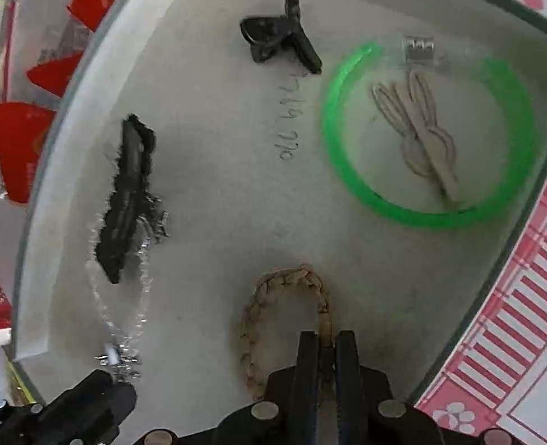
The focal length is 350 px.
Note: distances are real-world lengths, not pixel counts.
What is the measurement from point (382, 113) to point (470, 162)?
0.125 feet

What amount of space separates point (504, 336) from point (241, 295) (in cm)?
10.8

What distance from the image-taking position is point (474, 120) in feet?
0.36

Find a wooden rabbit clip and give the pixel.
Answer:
(417,126)

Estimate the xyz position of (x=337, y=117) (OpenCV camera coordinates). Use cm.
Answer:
(2.3, -4.0, 12.5)

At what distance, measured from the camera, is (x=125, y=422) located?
17.5cm

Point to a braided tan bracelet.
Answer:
(288, 282)

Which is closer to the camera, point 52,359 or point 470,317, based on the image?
point 470,317

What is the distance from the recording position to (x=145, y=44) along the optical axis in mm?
179

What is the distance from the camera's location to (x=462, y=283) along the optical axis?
0.354 ft

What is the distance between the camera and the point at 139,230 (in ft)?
0.52

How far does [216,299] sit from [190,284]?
0.01 meters

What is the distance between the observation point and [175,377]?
0.16 meters

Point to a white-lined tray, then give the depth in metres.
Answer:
(69, 187), 0.187 metres

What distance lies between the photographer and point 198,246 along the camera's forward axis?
6.02 inches

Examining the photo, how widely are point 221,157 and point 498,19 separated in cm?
12.6

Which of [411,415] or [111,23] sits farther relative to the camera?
[111,23]

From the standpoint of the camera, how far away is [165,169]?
16.3 centimetres

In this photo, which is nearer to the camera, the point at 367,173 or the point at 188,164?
the point at 367,173

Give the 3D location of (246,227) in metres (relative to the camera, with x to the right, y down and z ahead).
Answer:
(-0.011, 0.002, 0.144)
